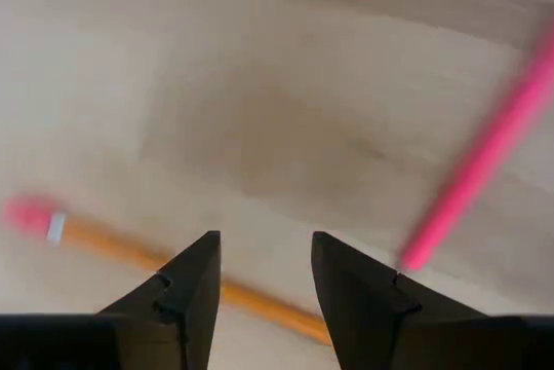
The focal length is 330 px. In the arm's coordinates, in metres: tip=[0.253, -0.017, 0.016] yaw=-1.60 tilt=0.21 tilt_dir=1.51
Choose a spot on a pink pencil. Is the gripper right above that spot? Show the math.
Pink pencil: pixel (531, 96)
Where the gripper would land: (277, 214)
Error right in the picture: about 0.077 m
Error up in the picture: about 0.046 m
Picture right, in the arm's axes = (cos(yaw), sin(yaw)) = (cos(-1.60), sin(-1.60)) = (-0.029, -1.000)
Picture up, in the arm's axes = (-sin(yaw), cos(yaw)) = (1.000, -0.029)
Move = error right * picture right + error up * picture up = 0.077 * (-0.029, -1.000) + 0.046 * (1.000, -0.029) = (0.044, -0.078) m
Goal = tip + move = (0.253, -0.017) + (0.044, -0.078) = (0.297, -0.095) m
Length of the move = sqrt(0.044^2 + (-0.078)^2) = 0.090 m
Lined up (within 0.02 m)? 0.090 >= 0.02, so no
